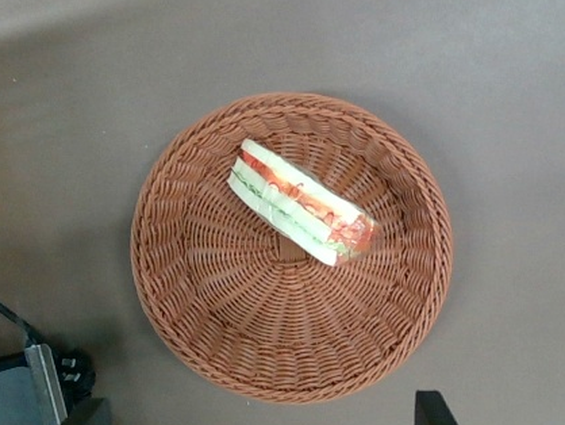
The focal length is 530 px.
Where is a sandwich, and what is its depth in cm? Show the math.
Pixel: (302, 203)
Opposite edges: (280, 233), (315, 180)
Span in pixels = sqrt((315 - 280)**2 + (233 - 180)**2) = 64 px
Real span ~ 5.2 cm
Distance from the camera = focal length * real span / span in pixels = 530 * 5.2 / 64 = 43.1 cm
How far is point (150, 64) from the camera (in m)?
0.497
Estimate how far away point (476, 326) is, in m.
0.552
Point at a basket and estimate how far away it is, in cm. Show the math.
Pixel: (266, 328)
Opposite edges: (131, 247), (452, 247)
Span in pixels = 452 - 131 = 321 px
Real span ~ 29.1 cm
Distance from the camera = focal length * real span / span in pixels = 530 * 29.1 / 321 = 48.0 cm
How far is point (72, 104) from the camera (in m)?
0.501
